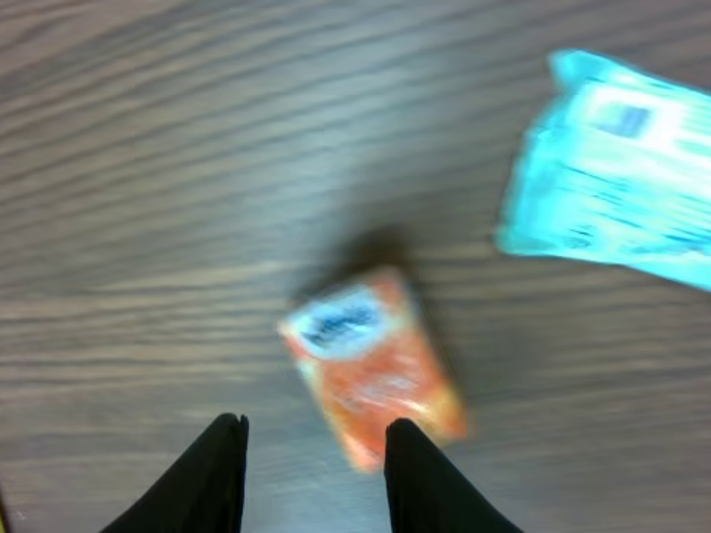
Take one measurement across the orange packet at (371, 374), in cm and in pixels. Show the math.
Physical size ≈ 5.1 cm
Endpoints: (316, 399), (431, 348)
Size in pixels = √((431 - 316)² + (399 - 348)²) = 126 px
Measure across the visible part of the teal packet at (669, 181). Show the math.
Physical size ≈ 6.5 cm
Endpoints: (648, 272), (692, 89)
Size in pixels = √((692 - 648)² + (272 - 89)²) = 188 px
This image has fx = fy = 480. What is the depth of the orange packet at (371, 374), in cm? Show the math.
Depth = focal length · physical size / size in pixels = 480 · 5.1 / 126 = 19.4 cm
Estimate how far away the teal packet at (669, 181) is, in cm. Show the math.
Depth = focal length · physical size / size in pixels = 480 · 6.5 / 188 = 16.6 cm
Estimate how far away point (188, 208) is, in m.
0.215
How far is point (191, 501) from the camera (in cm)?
6.1
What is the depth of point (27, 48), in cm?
21.0
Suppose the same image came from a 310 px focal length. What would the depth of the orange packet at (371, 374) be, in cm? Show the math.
Depth = focal length · physical size / size in pixels = 310 · 5.1 / 126 = 12.5 cm
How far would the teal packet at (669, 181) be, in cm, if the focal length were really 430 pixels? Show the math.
Depth = focal length · physical size / size in pixels = 430 · 6.5 / 188 = 14.9 cm
